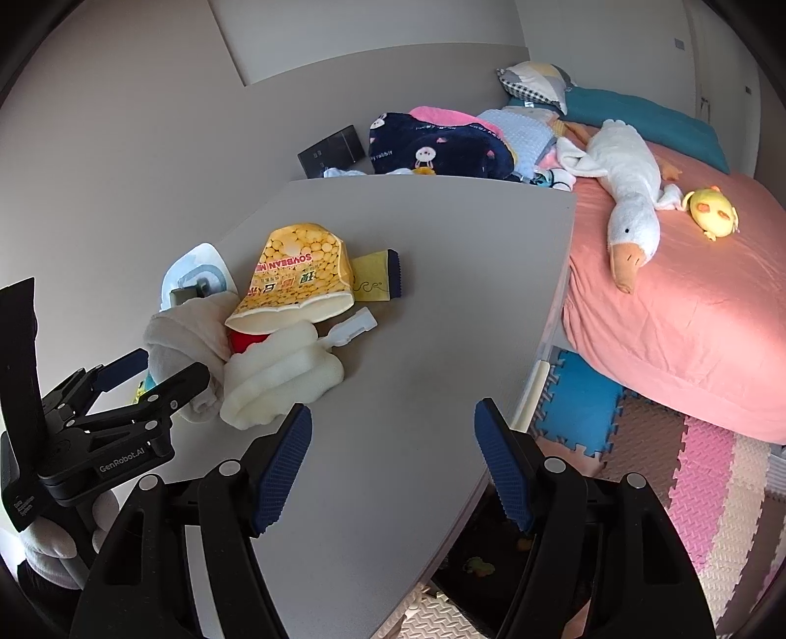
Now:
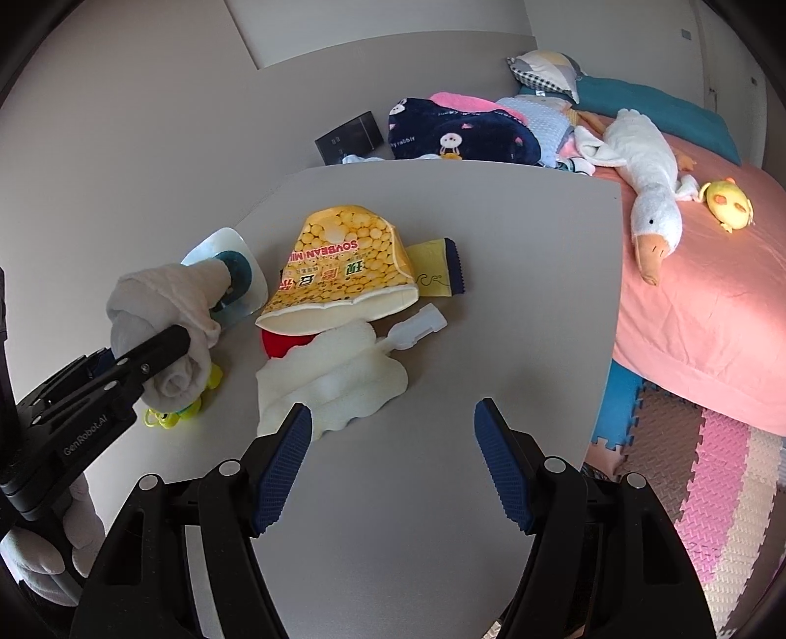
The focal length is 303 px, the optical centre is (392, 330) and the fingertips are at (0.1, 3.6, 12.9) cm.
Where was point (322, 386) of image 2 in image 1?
[270, 374]
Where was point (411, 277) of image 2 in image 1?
[349, 285]
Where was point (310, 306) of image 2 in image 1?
[267, 310]
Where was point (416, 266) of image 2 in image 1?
[360, 275]
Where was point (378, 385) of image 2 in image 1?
[315, 375]
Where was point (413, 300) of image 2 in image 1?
[349, 305]
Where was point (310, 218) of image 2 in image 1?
[272, 235]
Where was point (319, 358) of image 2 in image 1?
[270, 352]
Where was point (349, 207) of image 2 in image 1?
[304, 224]
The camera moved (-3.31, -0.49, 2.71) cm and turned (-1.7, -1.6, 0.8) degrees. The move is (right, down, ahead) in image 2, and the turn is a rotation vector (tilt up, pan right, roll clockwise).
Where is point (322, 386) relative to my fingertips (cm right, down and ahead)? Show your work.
Same point in image 1: (270, 374)
Lens distortion: too large to triangulate
Depth ~ 14.0 cm
Right of the camera = (x - centre x) * depth / focal length = (322 - 392) * 14.0 / 303 = -3.2 cm
Down from the camera = (y - centre y) * depth / focal length = (386 - 330) * 14.0 / 303 = 2.6 cm
From the fingertips = (right, down, depth) - fingertips = (-3.2, 2.6, 14.0) - (0.1, 3.6, 12.9) = (-3.3, -1.0, 1.1) cm
Between the fingers? maybe
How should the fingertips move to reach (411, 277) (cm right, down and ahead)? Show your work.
Same point in image 1: (349, 285)
Lens distortion: small
With the camera's turn undone = (349, 285) rotated by (1.7, 1.6, -0.8) degrees = (357, 276)
Disparity in x = 357 - 411 = -54 px
Pixels from centre = 357 - 392 = -35 px
Depth = (focal length * move right - pixels from centre * move ahead) / disparity = (303 * (-3.31) - (-35) * 2.71) / (-54) = (-1002.93 - (-94.85)) / (-54) = -908.08 / (-54) = 16.8 cm
Right of the camera = (x - centre x) * depth / focal length = (411 - 392) * 16.8 / 303 = 1.1 cm
Down from the camera = (y - centre y) * depth / focal length = (277 - 330) * 16.8 / 303 = -2.9 cm
From the fingertips = (right, down, depth) - fingertips = (1.1, -2.9, 16.8) - (0.1, 3.6, 12.9) = (1.0, -6.5, 3.9) cm
Between the fingers? no
